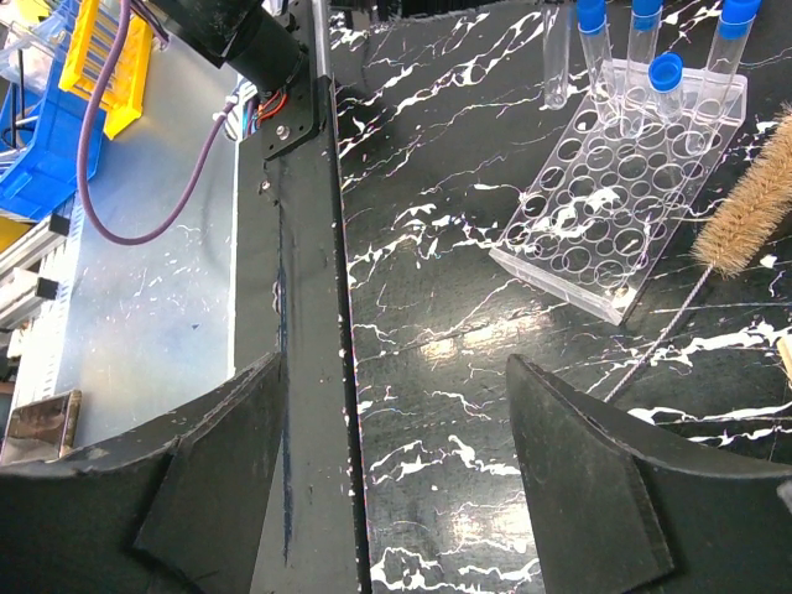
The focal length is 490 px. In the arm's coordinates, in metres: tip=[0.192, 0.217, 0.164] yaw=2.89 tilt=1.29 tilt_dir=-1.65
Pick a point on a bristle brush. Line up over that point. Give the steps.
Bristle brush: at (757, 204)
Spot straight below the gripper: (539, 420)
Gap right in the image: about 0.123 m
Gap up in the image: about 0.088 m
Image right, in the arm's axes = (cos(yaw), sin(yaw)) = (cos(2.89), sin(2.89)) = (-0.969, 0.249)
Image up, in the arm's axes = (-sin(yaw), cos(yaw)) = (-0.249, -0.969)
Move = gap right * image right + gap up * image up = 0.123 * (-0.969, 0.249) + 0.088 * (-0.249, -0.969) = (-0.141, -0.055) m
New position = tip + move = (0.192, 0.217) + (-0.141, -0.055) = (0.051, 0.162) m
Distance to move = sqrt((-0.141)^2 + (-0.055)^2) = 0.151 m
Lined up already (within 0.02 m)? 0.151 >= 0.02, so no
